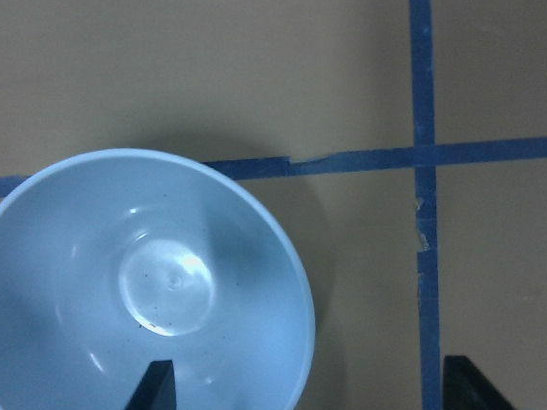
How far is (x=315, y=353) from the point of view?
0.742ft

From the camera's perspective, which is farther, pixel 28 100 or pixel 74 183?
pixel 28 100

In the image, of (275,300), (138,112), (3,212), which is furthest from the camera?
(138,112)

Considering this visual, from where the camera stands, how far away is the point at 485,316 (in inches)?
8.67

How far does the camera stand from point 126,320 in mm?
215

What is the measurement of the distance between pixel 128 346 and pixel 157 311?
2.2 centimetres

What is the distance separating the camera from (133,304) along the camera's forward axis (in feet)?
0.707

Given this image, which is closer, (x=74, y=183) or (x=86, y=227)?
(x=74, y=183)

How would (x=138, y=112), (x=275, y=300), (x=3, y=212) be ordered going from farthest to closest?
(x=138, y=112) → (x=275, y=300) → (x=3, y=212)

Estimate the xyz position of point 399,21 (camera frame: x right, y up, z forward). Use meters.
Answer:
(0.058, 0.084, 0.203)

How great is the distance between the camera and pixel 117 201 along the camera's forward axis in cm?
18.9

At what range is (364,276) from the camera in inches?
8.63

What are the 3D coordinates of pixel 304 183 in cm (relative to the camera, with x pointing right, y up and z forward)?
(1.5, 1.0, 21.4)

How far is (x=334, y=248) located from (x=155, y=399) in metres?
0.119

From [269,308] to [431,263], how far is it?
8.4cm

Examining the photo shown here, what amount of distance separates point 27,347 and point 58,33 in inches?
5.64

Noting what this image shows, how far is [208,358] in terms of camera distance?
209 mm

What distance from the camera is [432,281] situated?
219 millimetres

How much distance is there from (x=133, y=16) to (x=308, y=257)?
0.141 metres

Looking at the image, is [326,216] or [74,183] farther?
[326,216]

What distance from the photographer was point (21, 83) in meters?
0.212

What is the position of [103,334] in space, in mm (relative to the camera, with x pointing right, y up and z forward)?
(-81, -62, 211)

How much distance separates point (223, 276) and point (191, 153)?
0.201 ft
